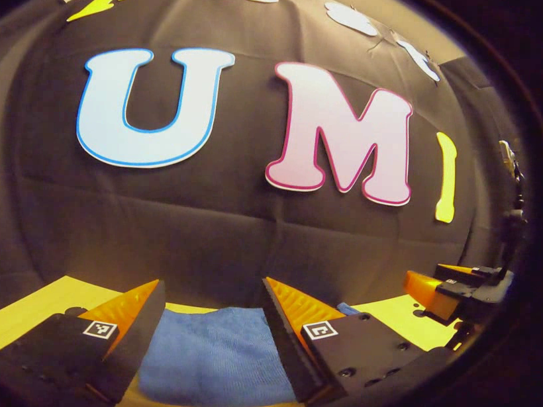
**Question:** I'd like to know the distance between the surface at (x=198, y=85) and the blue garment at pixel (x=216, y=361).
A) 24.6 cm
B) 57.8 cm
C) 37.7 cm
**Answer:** B

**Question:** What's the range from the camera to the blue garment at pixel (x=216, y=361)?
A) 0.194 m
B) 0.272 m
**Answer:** B

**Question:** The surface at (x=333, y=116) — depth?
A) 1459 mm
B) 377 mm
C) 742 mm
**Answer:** B

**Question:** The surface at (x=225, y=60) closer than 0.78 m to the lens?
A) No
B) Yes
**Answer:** B

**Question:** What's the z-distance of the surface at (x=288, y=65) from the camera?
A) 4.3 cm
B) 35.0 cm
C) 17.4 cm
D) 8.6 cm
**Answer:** B

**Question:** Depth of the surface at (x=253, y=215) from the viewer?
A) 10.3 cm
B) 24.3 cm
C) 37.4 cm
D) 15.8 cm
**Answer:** C

